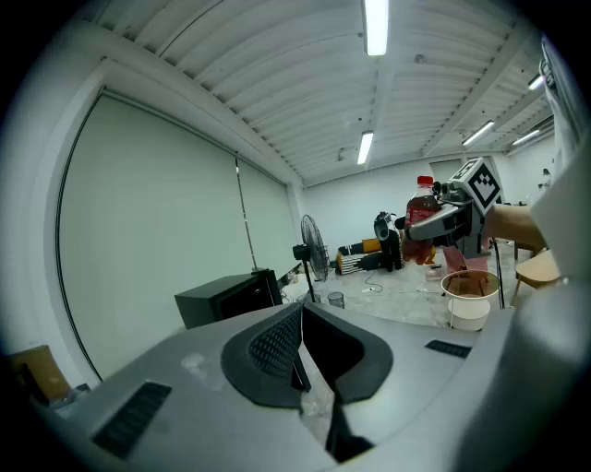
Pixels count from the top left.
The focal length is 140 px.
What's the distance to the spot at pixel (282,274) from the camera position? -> about 224 centimetres
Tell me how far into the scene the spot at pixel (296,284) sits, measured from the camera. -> about 240 centimetres
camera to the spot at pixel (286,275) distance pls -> about 243 centimetres
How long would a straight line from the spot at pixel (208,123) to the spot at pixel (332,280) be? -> about 340 centimetres
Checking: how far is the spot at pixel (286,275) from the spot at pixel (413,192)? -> about 388 centimetres
